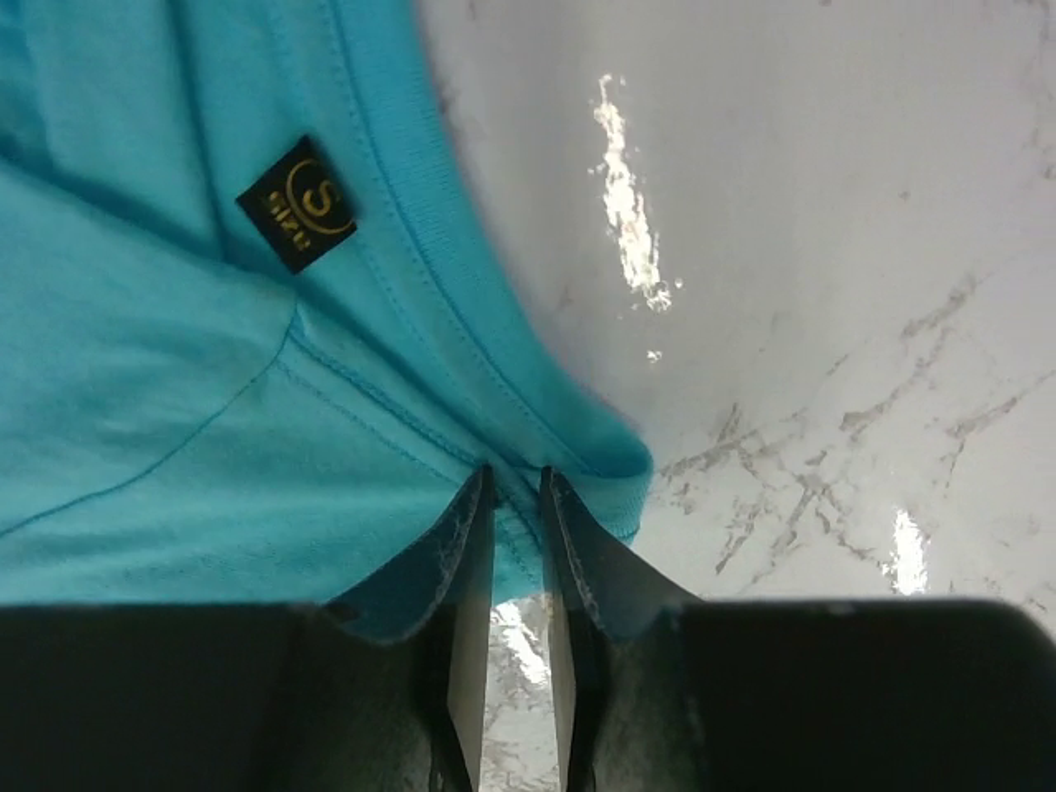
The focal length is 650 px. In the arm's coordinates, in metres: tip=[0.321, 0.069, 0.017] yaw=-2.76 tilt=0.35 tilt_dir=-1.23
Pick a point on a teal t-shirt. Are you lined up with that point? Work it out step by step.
Teal t-shirt: pixel (228, 428)
Going straight down, the gripper lands at: (516, 482)
Offset right in the picture ≈ -0.063 m
Offset up in the picture ≈ 0.017 m
Picture right, in the arm's axes = (cos(yaw), sin(yaw)) = (cos(-2.76), sin(-2.76)) = (-0.928, -0.372)
Picture up, in the arm's axes = (-sin(yaw), cos(yaw)) = (0.372, -0.928)
Move = offset right × picture right + offset up × picture up = -0.063 × (-0.928, -0.372) + 0.017 × (0.372, -0.928) = (0.065, 0.008) m
New position = tip + move = (0.321, 0.069) + (0.065, 0.008) = (0.386, 0.077) m
Length of the move = √(0.065² + 0.008²) = 0.065 m
Lined up (within 0.02 m)? 0.065 ≥ 0.02, so no
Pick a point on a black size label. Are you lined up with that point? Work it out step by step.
Black size label: pixel (299, 207)
Going straight down, the gripper lands at: (516, 482)
Offset right in the picture ≈ -0.039 m
Offset up in the picture ≈ 0.065 m
Picture right, in the arm's axes = (cos(yaw), sin(yaw)) = (cos(-2.76), sin(-2.76)) = (-0.928, -0.372)
Picture up, in the arm's axes = (-sin(yaw), cos(yaw)) = (0.372, -0.928)
Move = offset right × picture right + offset up × picture up = -0.039 × (-0.928, -0.372) + 0.065 × (0.372, -0.928) = (0.060, -0.046) m
New position = tip + move = (0.321, 0.069) + (0.060, -0.046) = (0.381, 0.023) m
Length of the move = √(0.060² + (-0.046)²) = 0.076 m
Lined up (within 0.02 m)? 0.076 ≥ 0.02, so no
